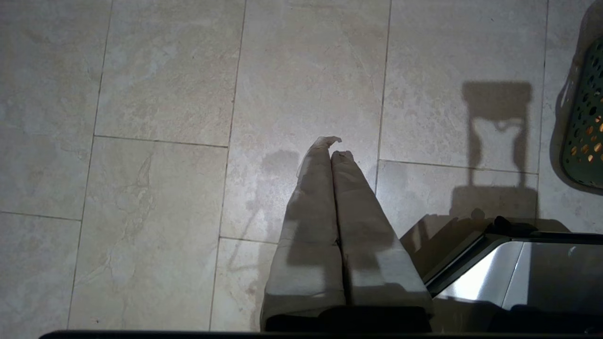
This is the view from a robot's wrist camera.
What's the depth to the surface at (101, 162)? 76.9 cm
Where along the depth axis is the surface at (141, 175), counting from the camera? 75.6 cm
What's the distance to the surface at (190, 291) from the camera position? 73.1 cm
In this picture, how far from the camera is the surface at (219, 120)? 74.3 cm
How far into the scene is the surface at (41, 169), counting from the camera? 78.4 cm
